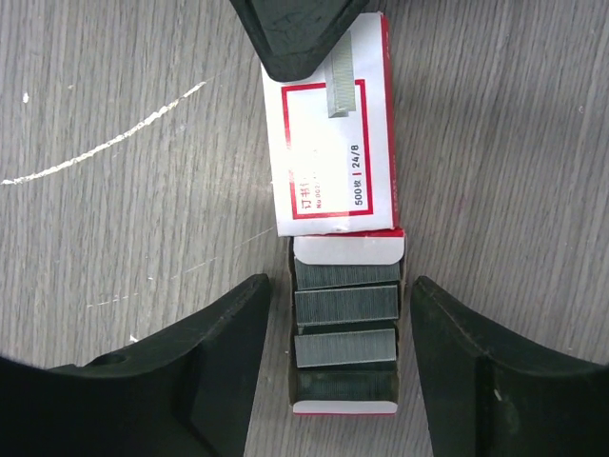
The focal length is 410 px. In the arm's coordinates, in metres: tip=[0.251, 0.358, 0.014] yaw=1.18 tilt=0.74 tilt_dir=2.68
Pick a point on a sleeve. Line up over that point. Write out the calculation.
Sleeve: at (332, 153)
Spot straight below the gripper: (336, 283)
Gap right in the picture ≈ -0.002 m
Gap up in the picture ≈ 0.046 m
Picture right, in the arm's axes = (cos(yaw), sin(yaw)) = (cos(1.18), sin(1.18)) = (0.381, 0.925)
Picture up, in the arm's axes = (-sin(yaw), cos(yaw)) = (-0.925, 0.381)
Move = gap right × picture right + gap up × picture up = -0.002 × (0.381, 0.925) + 0.046 × (-0.925, 0.381) = (-0.043, 0.016) m
Goal = tip + move = (0.251, 0.358) + (-0.043, 0.016) = (0.208, 0.374) m
Length of the move = √((-0.043)² + 0.016²) = 0.046 m
Already lined up (within 0.02 m)? 0.046 ≥ 0.02, so no
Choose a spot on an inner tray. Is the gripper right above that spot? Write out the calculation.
Inner tray: at (346, 407)
Spot straight below the gripper: (336, 283)
Gap right in the picture ≈ 0.003 m
Gap up in the picture ≈ -0.042 m
Picture right, in the arm's axes = (cos(yaw), sin(yaw)) = (cos(1.18), sin(1.18)) = (0.381, 0.925)
Picture up, in the arm's axes = (-sin(yaw), cos(yaw)) = (-0.925, 0.381)
Move = gap right × picture right + gap up × picture up = 0.003 × (0.381, 0.925) + (-0.042) × (-0.925, 0.381) = (0.040, -0.013) m
Goal = tip + move = (0.251, 0.358) + (0.040, -0.013) = (0.291, 0.345) m
Length of the move = √(0.040² + (-0.013)²) = 0.042 m
Lined up (within 0.02 m)? 0.042 ≥ 0.02, so no
